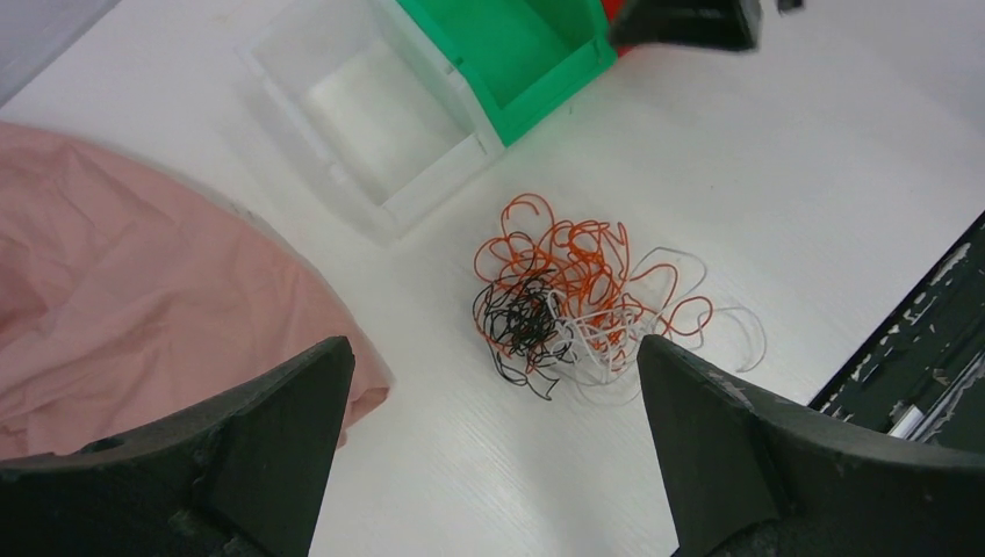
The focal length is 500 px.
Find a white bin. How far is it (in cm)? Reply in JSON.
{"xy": [374, 98], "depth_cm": 44.9}
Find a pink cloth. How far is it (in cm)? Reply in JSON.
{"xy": [158, 302], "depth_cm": 38.3}
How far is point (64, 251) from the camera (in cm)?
43.1
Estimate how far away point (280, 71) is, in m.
0.412
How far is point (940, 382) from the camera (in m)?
0.388
